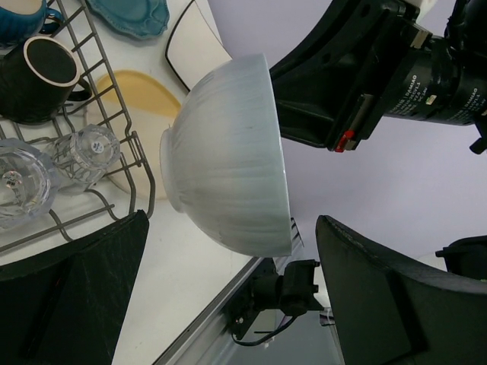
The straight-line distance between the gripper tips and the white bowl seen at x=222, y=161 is 3.2cm.
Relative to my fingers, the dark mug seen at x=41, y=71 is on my left.
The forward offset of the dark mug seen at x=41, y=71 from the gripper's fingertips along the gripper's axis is 16.4cm.
